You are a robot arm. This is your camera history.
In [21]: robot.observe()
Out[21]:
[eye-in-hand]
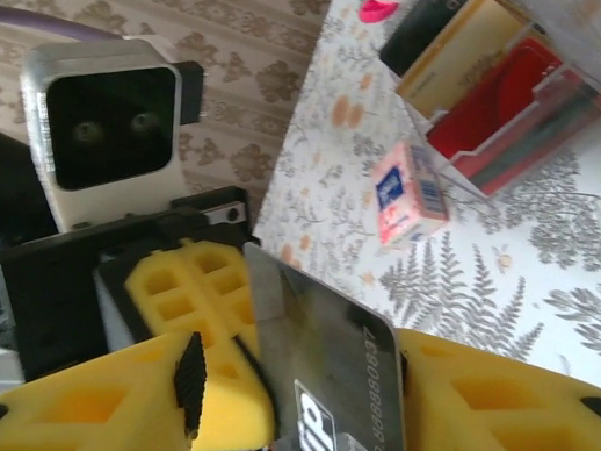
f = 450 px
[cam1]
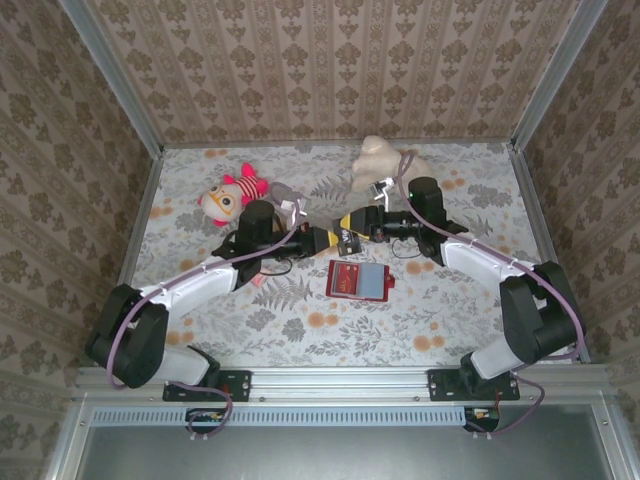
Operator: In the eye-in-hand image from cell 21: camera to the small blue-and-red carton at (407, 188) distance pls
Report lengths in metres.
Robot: Looks like 0.346 meters.
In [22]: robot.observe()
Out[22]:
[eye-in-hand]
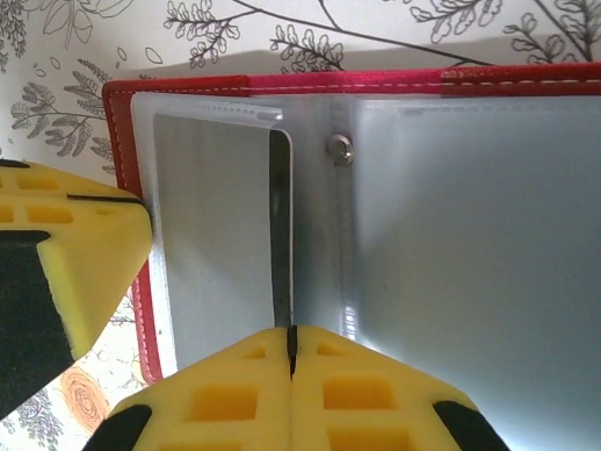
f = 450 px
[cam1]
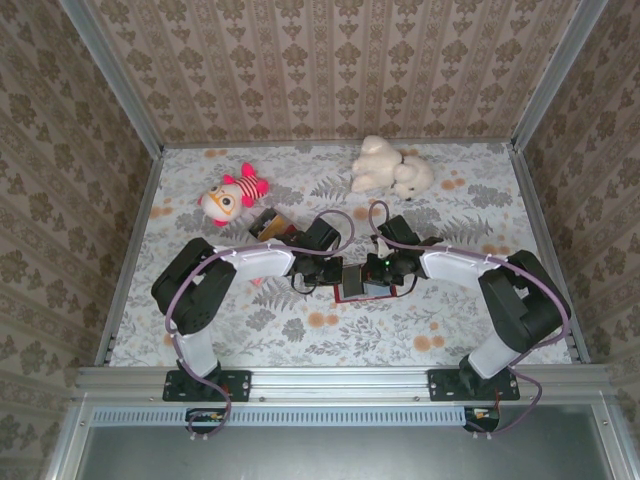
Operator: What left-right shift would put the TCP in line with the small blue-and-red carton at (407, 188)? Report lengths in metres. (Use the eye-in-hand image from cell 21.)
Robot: My estimate is 0.094 meters to the right.
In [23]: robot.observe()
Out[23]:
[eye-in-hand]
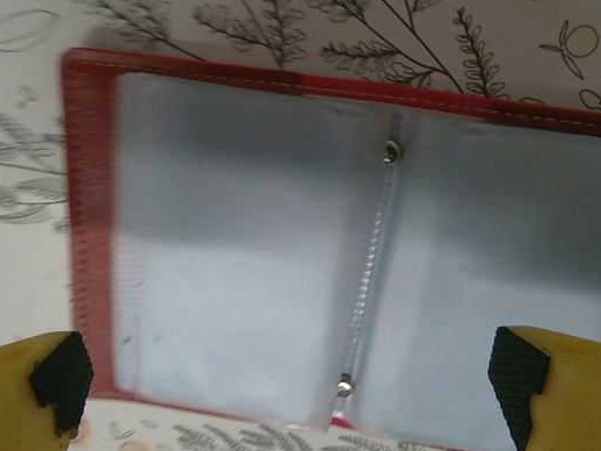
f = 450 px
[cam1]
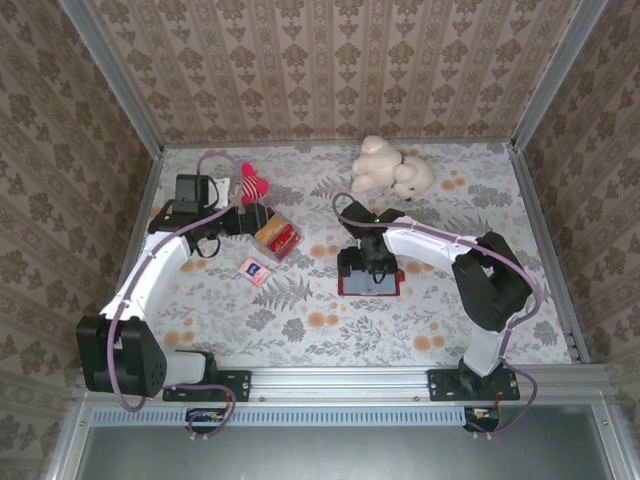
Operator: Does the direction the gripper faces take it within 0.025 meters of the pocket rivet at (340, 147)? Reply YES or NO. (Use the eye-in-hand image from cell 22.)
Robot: NO
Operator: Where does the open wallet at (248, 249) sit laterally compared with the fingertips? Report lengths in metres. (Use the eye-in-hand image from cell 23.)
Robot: About 0.010 meters to the left.
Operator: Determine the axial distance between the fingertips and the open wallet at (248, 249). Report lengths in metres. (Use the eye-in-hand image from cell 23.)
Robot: Something like 0.028 meters.
